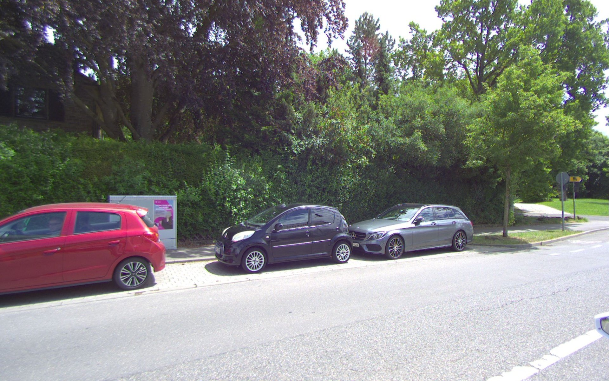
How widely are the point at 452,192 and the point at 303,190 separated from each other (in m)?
8.89

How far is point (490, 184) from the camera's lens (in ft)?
50.7

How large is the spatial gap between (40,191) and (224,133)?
244 inches

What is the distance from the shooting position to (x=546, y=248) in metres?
10.0

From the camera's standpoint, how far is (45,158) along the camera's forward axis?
8461 millimetres

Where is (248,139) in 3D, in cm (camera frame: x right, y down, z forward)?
(-223, -196, 1201)

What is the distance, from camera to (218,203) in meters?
10.5

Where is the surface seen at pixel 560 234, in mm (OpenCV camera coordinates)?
(10990, 1738, 13541)

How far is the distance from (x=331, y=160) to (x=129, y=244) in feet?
29.6

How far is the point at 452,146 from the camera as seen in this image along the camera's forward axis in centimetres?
1421

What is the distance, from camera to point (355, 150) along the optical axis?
14.6 m

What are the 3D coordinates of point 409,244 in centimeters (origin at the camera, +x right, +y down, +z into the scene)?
(299, 144, 906)

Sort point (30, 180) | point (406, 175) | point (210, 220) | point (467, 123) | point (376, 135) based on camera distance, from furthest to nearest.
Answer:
point (406, 175)
point (376, 135)
point (467, 123)
point (210, 220)
point (30, 180)

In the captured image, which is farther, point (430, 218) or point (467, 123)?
point (467, 123)

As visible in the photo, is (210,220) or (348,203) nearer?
(210,220)

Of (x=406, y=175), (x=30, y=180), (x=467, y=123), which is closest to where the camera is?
(x=30, y=180)

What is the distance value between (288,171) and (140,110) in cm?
711

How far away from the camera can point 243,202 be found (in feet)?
35.6

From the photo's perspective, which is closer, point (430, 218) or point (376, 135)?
point (430, 218)

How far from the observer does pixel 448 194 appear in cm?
1613

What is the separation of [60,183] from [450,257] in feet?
35.3

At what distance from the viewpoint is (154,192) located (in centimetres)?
945

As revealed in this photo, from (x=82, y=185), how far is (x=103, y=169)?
2.22 feet
